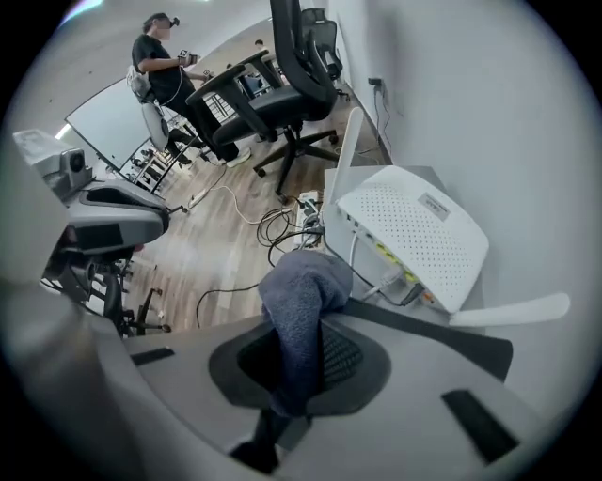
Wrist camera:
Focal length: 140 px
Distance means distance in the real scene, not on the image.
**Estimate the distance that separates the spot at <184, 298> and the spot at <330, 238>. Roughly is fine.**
Approx. 1.07 meters.

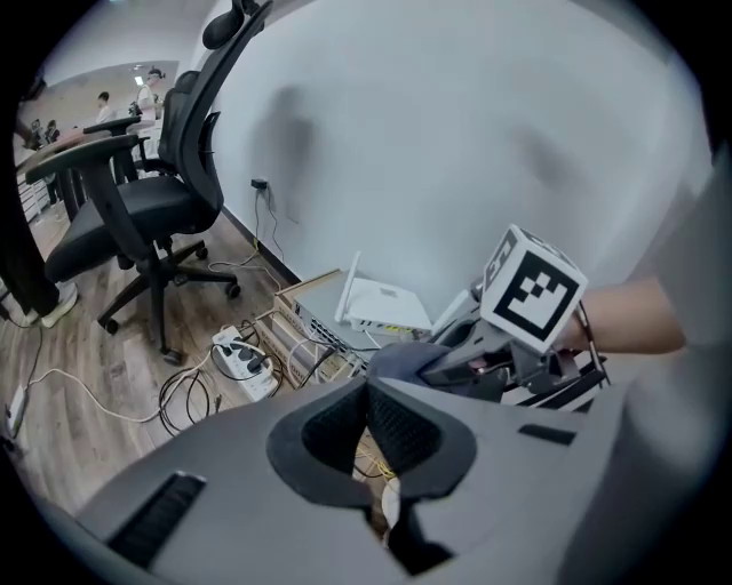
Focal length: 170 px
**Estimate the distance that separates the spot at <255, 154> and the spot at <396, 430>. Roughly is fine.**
Approx. 1.09 meters.

